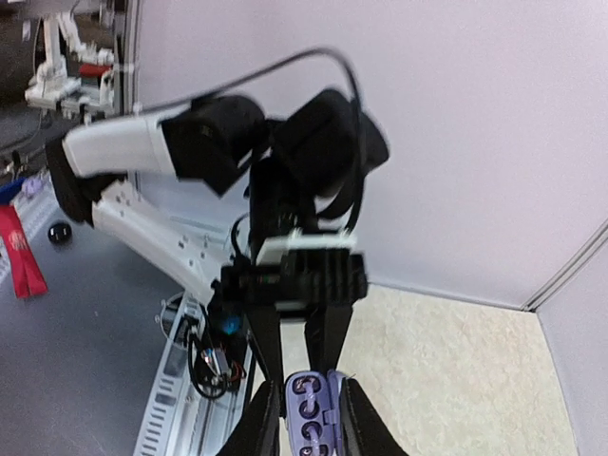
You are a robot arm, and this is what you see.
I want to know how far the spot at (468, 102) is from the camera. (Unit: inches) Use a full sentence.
From where the picture was taken, the spot at (468, 102) is about 16.5 inches away.

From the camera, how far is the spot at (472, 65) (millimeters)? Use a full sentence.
Seen from the camera, the spot at (472, 65) lies at a depth of 381 millimeters.

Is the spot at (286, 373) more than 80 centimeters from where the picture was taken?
no

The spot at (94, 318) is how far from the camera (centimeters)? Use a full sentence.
Looking through the camera, the spot at (94, 318) is about 41.4 centimeters away.

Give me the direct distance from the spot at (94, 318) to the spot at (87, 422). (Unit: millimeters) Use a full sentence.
The direct distance between the spot at (94, 318) and the spot at (87, 422) works out to 163 millimeters.

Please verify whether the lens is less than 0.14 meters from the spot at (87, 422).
no

